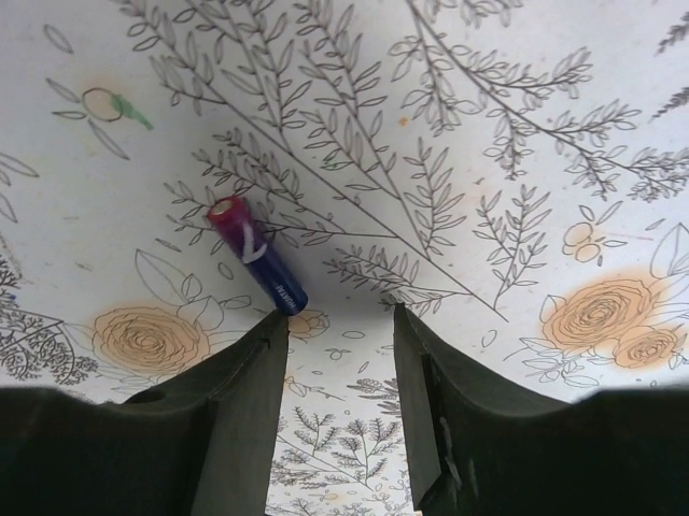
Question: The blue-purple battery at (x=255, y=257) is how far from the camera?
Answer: ~12.4 cm

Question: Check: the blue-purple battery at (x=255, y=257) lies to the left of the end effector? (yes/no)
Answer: yes

